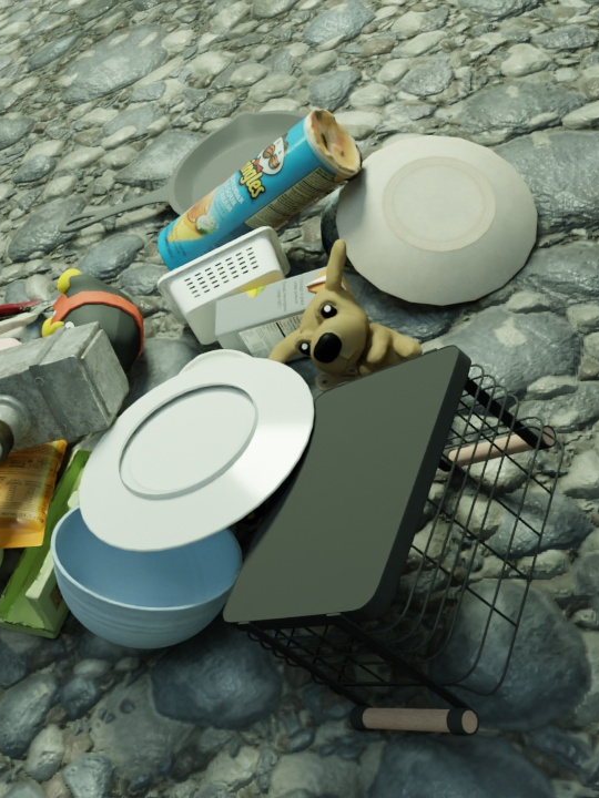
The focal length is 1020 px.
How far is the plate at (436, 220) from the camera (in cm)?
96.3
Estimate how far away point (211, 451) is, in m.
0.807
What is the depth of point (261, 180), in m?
0.989
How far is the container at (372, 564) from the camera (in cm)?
71.9
